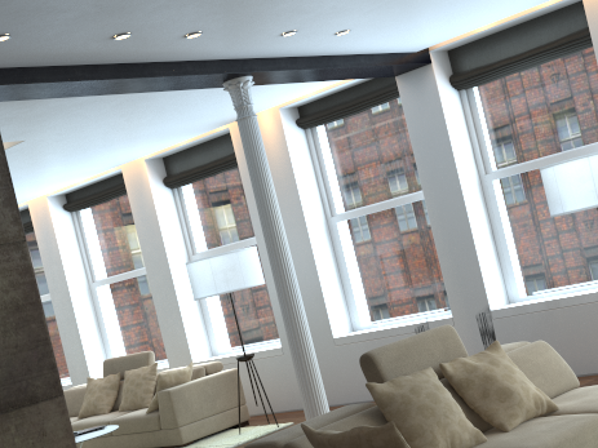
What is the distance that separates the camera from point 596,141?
386 inches

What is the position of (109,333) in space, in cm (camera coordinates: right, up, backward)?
(-235, -136, -1399)

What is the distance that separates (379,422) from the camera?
546cm

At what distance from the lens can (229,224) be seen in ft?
41.1

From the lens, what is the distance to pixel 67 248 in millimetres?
13967

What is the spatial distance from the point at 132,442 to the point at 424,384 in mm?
6183

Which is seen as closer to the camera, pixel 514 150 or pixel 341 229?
pixel 514 150

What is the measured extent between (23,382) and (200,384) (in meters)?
4.31

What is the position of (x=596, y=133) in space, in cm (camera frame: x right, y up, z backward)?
(244, 73, -979)

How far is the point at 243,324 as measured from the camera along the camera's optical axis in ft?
41.1

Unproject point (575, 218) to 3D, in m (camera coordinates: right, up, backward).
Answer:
(2.32, 0.03, -9.95)

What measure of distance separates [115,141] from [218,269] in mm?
1571

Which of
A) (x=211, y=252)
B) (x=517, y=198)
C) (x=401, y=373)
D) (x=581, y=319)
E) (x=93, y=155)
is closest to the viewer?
(x=401, y=373)

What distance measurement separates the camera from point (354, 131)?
11319mm

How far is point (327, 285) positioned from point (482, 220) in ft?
5.95

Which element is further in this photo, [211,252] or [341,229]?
[211,252]

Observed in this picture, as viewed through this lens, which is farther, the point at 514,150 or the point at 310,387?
the point at 514,150

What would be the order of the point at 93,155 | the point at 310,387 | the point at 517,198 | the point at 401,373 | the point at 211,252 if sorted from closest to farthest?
the point at 401,373 < the point at 310,387 < the point at 517,198 < the point at 93,155 < the point at 211,252

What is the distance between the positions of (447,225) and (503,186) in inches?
23.0

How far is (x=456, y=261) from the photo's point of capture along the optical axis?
33.9 ft

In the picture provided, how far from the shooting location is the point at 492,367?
6.05 meters

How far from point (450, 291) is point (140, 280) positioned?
4.47 m

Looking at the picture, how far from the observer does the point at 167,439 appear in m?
10.9
